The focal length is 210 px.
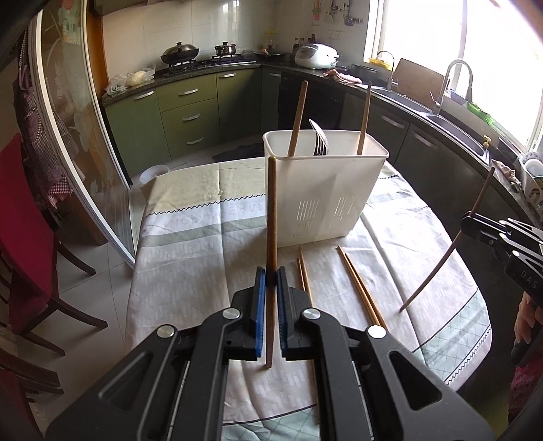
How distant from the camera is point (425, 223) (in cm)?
34.9

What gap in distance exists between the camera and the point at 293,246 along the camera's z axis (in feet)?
1.020

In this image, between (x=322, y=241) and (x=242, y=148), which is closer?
(x=322, y=241)

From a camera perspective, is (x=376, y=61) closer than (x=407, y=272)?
No

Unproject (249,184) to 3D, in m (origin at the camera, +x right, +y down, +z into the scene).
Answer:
(-0.039, -0.074, 0.402)

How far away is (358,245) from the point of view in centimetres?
31.2

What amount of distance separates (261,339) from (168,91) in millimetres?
1618

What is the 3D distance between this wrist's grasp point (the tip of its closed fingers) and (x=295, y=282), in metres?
0.153

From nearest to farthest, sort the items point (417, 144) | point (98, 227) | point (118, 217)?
point (98, 227)
point (417, 144)
point (118, 217)

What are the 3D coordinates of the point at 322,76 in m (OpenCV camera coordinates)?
(0.315, -0.867, 0.988)

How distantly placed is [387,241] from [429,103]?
1.215 m

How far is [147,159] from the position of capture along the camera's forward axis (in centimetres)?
143.1

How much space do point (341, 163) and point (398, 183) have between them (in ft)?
1.083

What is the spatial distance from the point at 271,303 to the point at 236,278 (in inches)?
6.35

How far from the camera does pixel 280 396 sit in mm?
174

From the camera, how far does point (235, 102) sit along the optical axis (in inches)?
59.21

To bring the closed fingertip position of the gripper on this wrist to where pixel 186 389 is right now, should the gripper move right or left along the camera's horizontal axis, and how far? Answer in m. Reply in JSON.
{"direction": "left", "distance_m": 0.023}

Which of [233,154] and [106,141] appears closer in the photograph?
[106,141]

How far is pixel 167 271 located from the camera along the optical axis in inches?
10.74

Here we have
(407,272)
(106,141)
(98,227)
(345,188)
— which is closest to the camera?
(345,188)

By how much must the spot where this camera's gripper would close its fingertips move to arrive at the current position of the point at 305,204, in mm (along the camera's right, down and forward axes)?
(43, -56, 112)

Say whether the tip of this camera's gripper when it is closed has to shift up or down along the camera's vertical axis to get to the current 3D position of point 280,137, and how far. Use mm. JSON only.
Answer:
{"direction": "up", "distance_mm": 134}

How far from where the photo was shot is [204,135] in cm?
158.7

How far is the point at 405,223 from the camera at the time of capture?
0.348 m

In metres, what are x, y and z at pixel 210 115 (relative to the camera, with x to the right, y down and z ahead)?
(-0.473, -0.858, 1.480)

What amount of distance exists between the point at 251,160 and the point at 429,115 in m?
0.993

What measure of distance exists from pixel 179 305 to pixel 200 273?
0.054 meters
